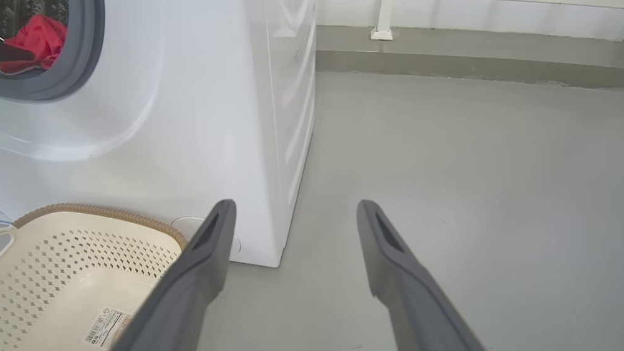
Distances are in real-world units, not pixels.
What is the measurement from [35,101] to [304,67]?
35.4cm

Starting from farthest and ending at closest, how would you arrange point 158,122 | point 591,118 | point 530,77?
point 530,77
point 591,118
point 158,122

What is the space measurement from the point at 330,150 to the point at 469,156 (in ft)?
0.94

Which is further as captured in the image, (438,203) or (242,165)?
(438,203)

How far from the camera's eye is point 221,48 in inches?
8.73

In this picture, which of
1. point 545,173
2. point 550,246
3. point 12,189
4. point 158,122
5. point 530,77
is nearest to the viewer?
point 158,122

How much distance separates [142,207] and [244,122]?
22.8 cm

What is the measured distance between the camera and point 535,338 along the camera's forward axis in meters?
0.41

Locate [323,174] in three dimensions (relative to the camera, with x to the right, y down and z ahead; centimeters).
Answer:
(2.2, -0.3, 62.2)

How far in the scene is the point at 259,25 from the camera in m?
0.23

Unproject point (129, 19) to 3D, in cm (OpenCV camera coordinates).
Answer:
(-15.1, -13.0, 23.0)

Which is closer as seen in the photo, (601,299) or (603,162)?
(601,299)

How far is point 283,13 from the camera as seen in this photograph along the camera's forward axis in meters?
0.30

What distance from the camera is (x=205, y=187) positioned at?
1.121 ft

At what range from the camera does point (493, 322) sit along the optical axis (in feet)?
1.41

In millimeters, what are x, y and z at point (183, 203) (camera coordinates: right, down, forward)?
(-162, 35, 370)

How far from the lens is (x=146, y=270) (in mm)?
446

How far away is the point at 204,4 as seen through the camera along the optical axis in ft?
0.66

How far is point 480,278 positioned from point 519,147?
354 mm

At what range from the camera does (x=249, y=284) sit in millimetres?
461

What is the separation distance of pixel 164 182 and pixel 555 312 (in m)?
0.54

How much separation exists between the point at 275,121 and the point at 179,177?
0.422ft

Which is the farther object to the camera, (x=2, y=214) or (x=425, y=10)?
(x=425, y=10)
